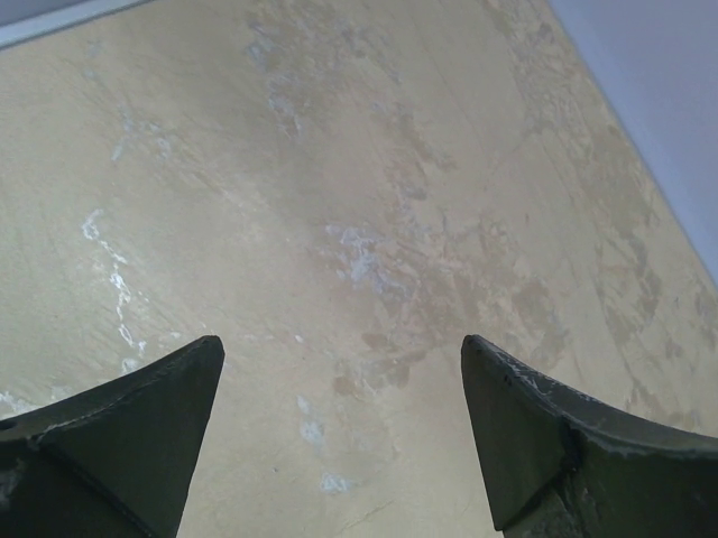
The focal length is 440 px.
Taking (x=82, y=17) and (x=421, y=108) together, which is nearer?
(x=82, y=17)

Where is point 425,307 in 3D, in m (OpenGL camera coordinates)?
(0.046, -0.026, -0.329)

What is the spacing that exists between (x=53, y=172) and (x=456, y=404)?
302mm

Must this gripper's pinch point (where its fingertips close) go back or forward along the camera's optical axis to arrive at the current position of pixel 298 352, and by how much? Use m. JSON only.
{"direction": "forward", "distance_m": 0.137}

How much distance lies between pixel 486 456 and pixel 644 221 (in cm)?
43.6

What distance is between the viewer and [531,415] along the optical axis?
0.295ft

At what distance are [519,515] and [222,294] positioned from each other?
21.8cm

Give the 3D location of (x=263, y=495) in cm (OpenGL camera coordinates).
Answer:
(-6.2, -13.5, -26.3)

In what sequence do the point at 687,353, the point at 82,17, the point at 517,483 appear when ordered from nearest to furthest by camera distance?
the point at 517,483 → the point at 82,17 → the point at 687,353

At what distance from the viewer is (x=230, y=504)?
0.255 m

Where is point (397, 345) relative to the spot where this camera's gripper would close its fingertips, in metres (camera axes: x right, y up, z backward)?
(0.032, -0.028, -0.167)

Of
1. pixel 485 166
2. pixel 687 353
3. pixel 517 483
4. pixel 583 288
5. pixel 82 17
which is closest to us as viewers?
pixel 517 483

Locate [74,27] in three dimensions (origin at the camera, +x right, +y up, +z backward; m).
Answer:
(-0.176, 0.149, -0.262)

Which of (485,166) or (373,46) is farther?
(485,166)

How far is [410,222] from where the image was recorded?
0.336 meters

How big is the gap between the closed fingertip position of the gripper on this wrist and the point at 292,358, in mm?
144

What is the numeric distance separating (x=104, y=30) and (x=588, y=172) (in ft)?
1.378

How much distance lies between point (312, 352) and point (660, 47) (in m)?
0.451

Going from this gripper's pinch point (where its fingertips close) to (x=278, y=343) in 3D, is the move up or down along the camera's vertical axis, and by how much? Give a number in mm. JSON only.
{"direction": "down", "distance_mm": 21}

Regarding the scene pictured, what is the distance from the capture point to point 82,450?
0.073 metres

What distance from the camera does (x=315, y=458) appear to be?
279 millimetres

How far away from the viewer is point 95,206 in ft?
0.822

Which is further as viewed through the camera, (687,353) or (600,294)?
(687,353)

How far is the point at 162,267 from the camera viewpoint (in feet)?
0.852

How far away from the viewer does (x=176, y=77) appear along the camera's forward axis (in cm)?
28.1

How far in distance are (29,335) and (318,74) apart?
0.249 meters

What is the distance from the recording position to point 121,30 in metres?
0.272
